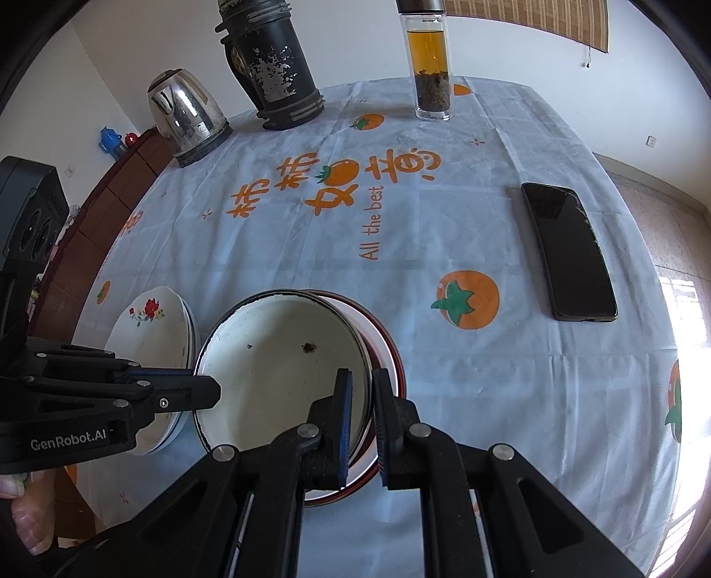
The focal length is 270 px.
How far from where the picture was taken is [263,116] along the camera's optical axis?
0.42 metres

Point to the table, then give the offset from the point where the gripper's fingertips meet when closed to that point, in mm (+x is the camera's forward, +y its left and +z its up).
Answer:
[444,248], offset (101, -75, 87)

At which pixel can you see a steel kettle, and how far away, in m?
(186, 116), 0.402 m

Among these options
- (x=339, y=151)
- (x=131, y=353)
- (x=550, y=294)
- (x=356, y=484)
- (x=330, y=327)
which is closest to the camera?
(x=356, y=484)

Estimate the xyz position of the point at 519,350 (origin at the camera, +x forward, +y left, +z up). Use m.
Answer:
(0.177, -0.121, -0.033)

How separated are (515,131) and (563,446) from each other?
0.41 metres

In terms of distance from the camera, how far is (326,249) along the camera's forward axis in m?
0.26

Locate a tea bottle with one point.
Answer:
(429,66)

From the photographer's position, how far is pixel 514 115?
323mm

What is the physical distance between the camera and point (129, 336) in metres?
0.24

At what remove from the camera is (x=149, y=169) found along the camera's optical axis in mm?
1547

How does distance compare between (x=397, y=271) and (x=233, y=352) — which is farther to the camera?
(x=397, y=271)

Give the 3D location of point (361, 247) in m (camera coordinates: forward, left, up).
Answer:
(0.251, -0.003, 0.055)

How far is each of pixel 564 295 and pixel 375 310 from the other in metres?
0.16

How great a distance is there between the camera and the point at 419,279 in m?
0.22

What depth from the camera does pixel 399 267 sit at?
9.12 inches

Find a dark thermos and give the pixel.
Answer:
[273, 66]

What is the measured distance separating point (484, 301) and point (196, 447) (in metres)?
0.28

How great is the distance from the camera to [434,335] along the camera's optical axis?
0.650ft

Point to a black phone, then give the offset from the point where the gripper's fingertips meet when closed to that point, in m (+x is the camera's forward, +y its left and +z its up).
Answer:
(568, 253), offset (0.065, -0.193, 0.085)

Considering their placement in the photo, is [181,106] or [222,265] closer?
[222,265]

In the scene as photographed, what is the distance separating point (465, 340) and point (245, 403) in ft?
0.53

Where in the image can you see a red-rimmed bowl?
(391, 351)
